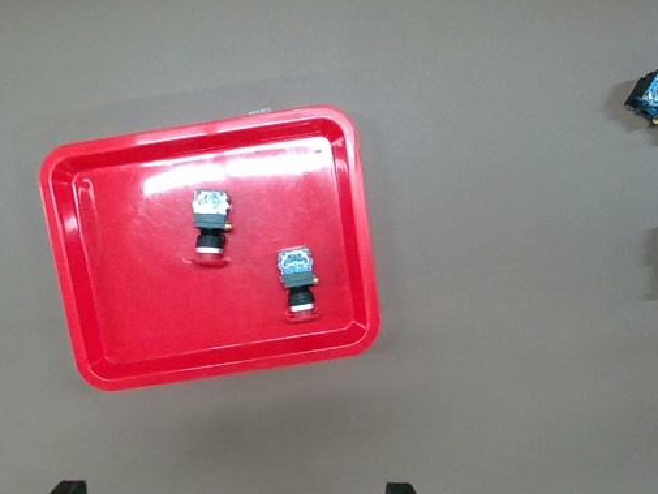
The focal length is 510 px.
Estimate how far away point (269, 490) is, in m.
0.598
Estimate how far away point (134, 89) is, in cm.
53.6
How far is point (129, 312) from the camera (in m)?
0.567
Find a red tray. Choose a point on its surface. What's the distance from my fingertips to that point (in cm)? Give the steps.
Where the fingertips would meet: at (238, 493), depth: about 16.4 cm
Red tray: at (157, 317), depth: about 56.8 cm
Forward = object depth - fingertip depth = 56.8 - 16.4 = 40.4 cm
Right of the fingertips: about -11.7 cm
Down from the fingertips: about -4.6 cm
Distance = sqrt(forward^2 + right^2 + down^2) = sqrt(40.4^2 + (-11.7)^2 + (-4.6)^2) = 42.3 cm
